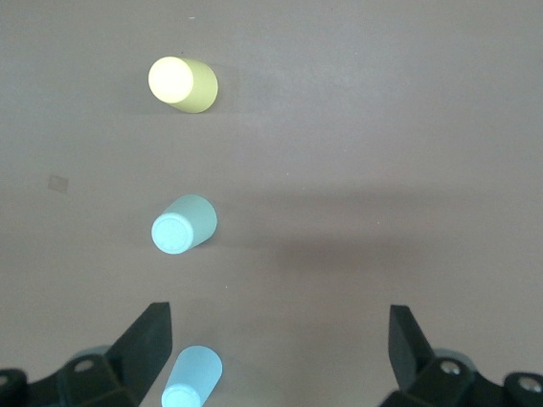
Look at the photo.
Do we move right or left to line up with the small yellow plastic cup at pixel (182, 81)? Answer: left
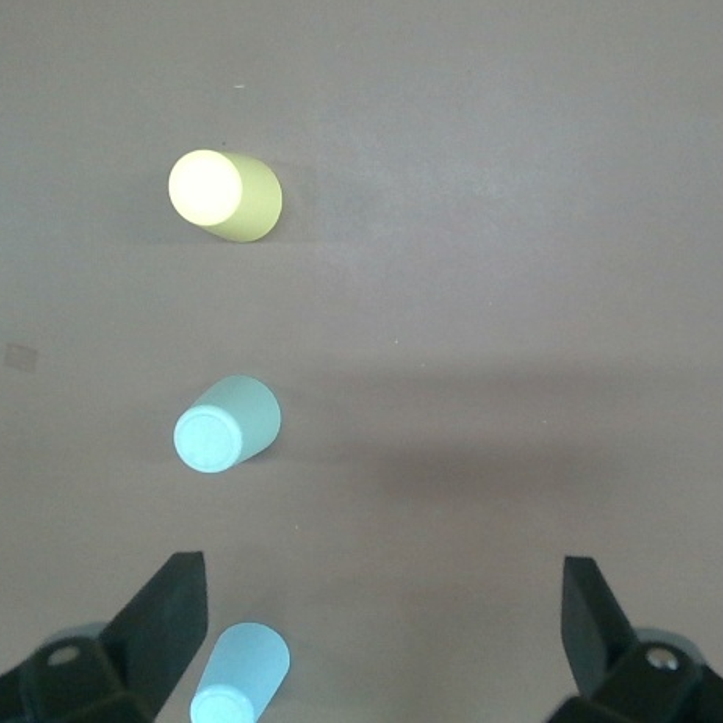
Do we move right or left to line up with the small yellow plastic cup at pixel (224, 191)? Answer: left
